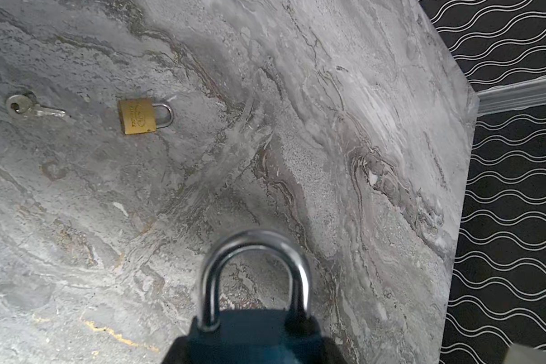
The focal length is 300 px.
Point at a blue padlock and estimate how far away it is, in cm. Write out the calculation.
Pixel: (256, 350)
Edges: (188, 342), (321, 336)
Apparent size = √((321 - 188)² + (342 - 336)²) = 133 px
Actual size ≈ 3.6 cm
Depth = focal length · actual size / apparent size = 300 · 3.6 / 133 = 8.1 cm
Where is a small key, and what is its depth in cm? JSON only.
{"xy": [21, 104], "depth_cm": 20.0}
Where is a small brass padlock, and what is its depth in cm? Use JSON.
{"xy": [138, 108], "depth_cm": 23.5}
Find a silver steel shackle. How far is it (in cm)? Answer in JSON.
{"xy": [225, 248], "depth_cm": 8.1}
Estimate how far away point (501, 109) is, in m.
0.669
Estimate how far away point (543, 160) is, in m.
0.578
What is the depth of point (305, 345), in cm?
8.1
